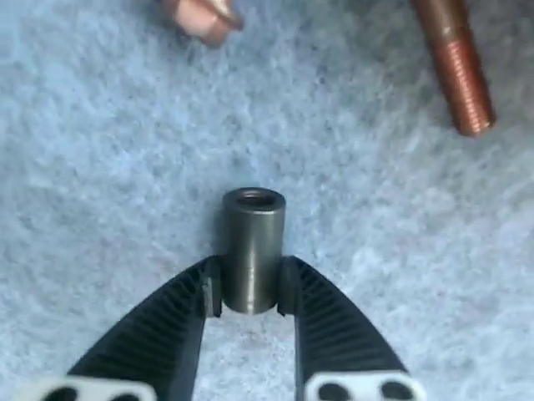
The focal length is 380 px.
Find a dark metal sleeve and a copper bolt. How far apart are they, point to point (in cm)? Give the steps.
Dark metal sleeve: pixel (254, 247), depth: about 10.2 cm
Copper bolt: pixel (455, 78), depth: about 9.1 cm
Difference in the image plane: about 6.5 cm
Depth difference = 10.2 - 9.1 = 1.1 cm
Distance = sqrt(difference in the image plane^2 + depth difference^2) = sqrt(6.5^2 + 1.1^2) = 6.6 cm
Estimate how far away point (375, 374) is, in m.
0.079
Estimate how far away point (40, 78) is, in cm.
9.7
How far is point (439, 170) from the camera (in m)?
0.106
